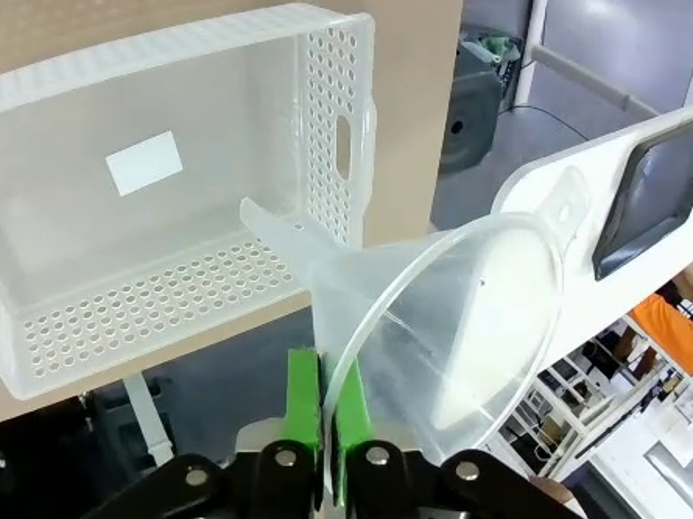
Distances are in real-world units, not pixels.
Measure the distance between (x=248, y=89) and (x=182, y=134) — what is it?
2.25 inches

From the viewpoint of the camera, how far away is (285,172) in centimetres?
45.6

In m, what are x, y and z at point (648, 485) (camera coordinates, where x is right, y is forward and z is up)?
(2.548, 4.021, -1.886)

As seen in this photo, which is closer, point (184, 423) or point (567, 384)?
point (184, 423)

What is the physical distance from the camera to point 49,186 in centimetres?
34.6

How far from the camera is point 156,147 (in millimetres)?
377

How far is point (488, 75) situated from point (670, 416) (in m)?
3.026

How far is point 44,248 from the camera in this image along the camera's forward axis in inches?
14.59

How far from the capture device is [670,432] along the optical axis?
124.84 inches

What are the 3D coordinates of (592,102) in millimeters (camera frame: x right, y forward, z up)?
(1102, 2293, 688)

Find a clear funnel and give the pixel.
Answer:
(467, 334)

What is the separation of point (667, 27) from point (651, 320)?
5.022ft

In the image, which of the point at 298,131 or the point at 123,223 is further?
the point at 298,131

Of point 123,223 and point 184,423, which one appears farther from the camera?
point 184,423

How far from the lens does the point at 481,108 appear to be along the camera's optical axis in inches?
48.94

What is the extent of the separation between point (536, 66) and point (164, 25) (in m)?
1.910

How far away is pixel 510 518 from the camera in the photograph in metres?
0.091

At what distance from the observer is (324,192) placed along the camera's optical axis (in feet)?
1.468
